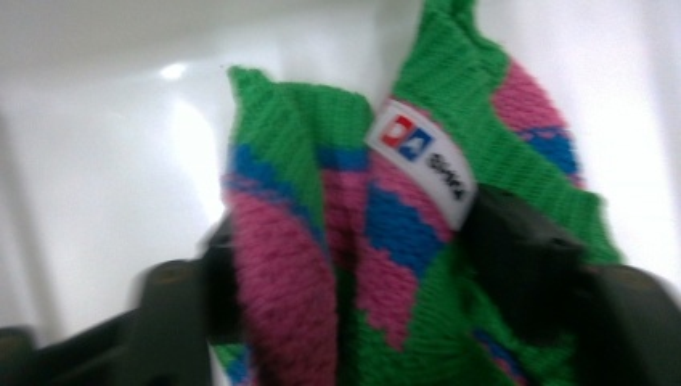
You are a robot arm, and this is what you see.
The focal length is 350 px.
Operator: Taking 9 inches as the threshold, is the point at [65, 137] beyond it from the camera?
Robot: No
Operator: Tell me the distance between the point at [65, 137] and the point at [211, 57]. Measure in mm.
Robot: About 51 millimetres.
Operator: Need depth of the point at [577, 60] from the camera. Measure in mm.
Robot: The depth is 116 millimetres.
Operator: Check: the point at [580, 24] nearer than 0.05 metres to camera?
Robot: No
